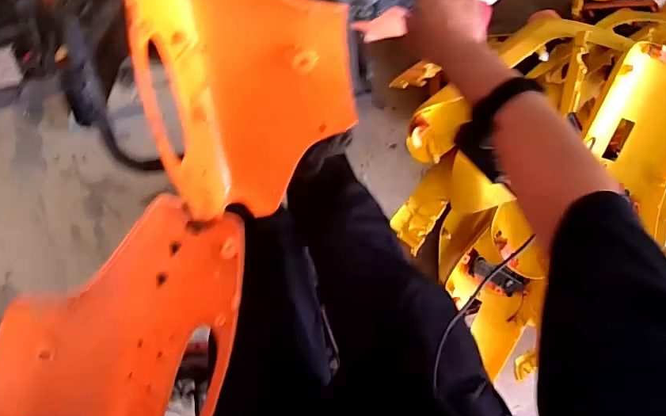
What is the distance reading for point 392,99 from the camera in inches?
45.05

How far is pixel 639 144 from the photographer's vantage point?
98.6cm

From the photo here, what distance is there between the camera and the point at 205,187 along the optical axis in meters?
0.47

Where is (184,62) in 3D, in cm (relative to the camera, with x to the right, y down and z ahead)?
(-13.3, -13.0, 40.9)

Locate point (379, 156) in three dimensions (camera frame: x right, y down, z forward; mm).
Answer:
(115, -124, 1179)

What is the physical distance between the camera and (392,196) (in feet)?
3.96

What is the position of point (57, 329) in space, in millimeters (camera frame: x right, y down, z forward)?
(-208, 105, 330)

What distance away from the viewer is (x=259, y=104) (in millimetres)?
446

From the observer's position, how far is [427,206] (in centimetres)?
99.4

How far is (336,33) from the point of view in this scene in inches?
15.83

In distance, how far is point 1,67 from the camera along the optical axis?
69.1cm

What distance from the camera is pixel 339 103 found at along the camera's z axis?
0.43 meters
